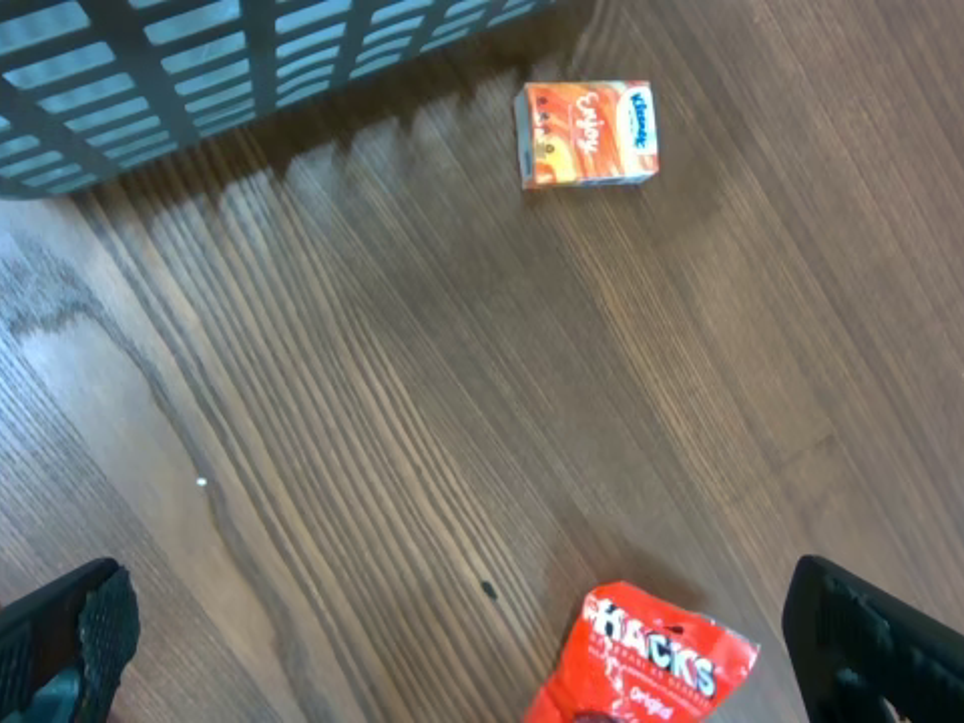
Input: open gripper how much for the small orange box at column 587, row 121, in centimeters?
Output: 5.2 cm
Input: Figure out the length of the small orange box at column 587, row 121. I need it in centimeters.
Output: 7.6 cm
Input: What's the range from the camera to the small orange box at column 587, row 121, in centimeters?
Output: 34.6 cm
